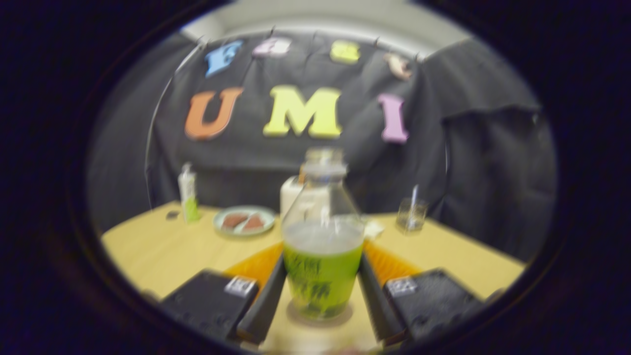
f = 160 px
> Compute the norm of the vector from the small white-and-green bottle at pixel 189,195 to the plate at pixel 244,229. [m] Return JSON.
{"value_m": 0.226}
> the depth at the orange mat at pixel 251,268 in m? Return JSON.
{"value_m": 0.089}
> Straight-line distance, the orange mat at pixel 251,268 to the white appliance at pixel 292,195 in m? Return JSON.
{"value_m": 0.247}
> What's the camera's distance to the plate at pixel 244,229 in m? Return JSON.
{"value_m": 0.377}
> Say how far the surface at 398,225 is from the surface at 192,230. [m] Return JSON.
{"value_m": 0.656}
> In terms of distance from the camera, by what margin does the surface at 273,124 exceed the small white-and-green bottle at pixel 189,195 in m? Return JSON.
{"value_m": 0.251}
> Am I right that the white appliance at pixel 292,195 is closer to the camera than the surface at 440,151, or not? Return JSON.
{"value": true}
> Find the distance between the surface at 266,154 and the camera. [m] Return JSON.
{"value_m": 0.612}
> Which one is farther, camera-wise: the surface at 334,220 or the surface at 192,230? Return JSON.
{"value": "surface at 192,230"}
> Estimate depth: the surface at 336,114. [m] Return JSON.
{"value_m": 0.654}
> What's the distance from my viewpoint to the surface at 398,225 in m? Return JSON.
{"value_m": 0.474}
